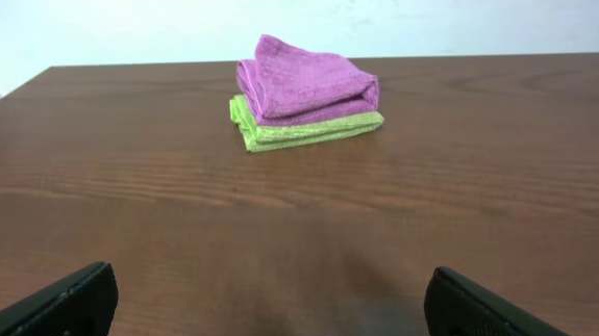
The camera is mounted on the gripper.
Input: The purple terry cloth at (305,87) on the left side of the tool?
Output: no
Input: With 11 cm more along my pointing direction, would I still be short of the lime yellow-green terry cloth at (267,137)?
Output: yes
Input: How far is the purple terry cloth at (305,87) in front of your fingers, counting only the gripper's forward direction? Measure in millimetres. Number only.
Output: 297
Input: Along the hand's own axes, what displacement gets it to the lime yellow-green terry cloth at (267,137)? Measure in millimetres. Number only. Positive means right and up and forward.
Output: (-1, -66, 274)
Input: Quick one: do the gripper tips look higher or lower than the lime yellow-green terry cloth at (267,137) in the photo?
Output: lower
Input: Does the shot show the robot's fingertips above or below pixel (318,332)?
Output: above
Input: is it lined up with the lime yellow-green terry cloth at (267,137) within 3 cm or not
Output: no
